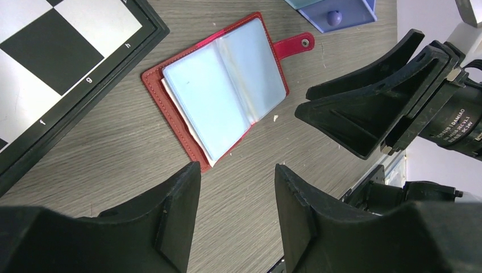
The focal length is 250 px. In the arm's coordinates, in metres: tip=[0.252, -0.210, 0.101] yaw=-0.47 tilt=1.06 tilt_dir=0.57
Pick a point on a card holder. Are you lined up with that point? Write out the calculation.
Card holder: pixel (218, 86)
Spot straight below the gripper: (168, 156)
Error right in the image ≈ 0.044 m
Error up in the image ≈ 0.064 m
Image right, in the arm's axes = (cos(yaw), sin(yaw)) = (cos(-0.47), sin(-0.47)) = (0.892, -0.453)
Image up, in the arm's axes = (-sin(yaw), cos(yaw)) = (0.453, 0.892)
Move = error right × image right + error up × image up = 0.044 × (0.892, -0.453) + 0.064 × (0.453, 0.892) = (0.068, 0.037) m
Target = tip + move = (0.252, -0.210) + (0.068, 0.037) = (0.320, -0.173) m
Distance to move = √(0.068² + 0.037²) = 0.077 m
Lined up (within 0.02 m)? 0.077 ≥ 0.02, so no
